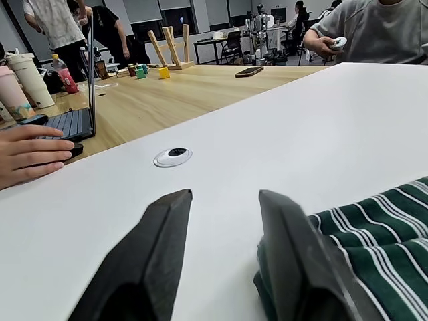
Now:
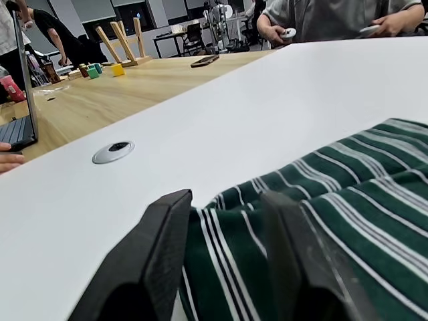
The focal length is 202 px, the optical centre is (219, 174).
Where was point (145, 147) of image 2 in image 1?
[202, 156]
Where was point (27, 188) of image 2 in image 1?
[93, 181]
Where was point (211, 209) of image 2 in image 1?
hidden
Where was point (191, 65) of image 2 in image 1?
[236, 75]
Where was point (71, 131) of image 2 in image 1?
[125, 129]
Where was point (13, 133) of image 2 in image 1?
[71, 124]
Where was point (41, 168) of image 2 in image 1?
[105, 163]
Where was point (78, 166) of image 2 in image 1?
[139, 166]
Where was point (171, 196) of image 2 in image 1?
on the gripper
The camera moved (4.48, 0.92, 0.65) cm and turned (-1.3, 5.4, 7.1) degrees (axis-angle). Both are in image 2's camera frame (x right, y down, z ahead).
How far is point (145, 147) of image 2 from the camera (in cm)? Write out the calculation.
In image 1: (202, 156)
Lens distortion: small
Without the rotation = (202, 156) rotated by (1.3, -5.4, -7.1) degrees = (180, 155)
Disparity in x = 180 − 145 = 35 px
Pixels from centre = 180 − 219 = -39 px
Depth = (focal length × move right − pixels from centre × move ahead) / disparity = (202 × 4.48 − (-39) × 0.65) / 35 = (904.96 − (-25.35)) / 35 = 930.31 / 35 = 26.6 cm
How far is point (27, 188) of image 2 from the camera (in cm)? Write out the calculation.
In image 1: (93, 181)
Lens distortion: small
Without the rotation = (93, 181) rotated by (1.3, -5.4, -7.1) degrees = (67, 194)
Disparity in x = 67 − 27 = 40 px
Pixels from centre = 67 − 219 = -152 px
Depth = (focal length × move right − pixels from centre × move ahead) / disparity = (202 × 4.48 − (-152) × 0.65) / 40 = (904.96 − (-98.8)) / 40 = 1003.76 / 40 = 25.1 cm
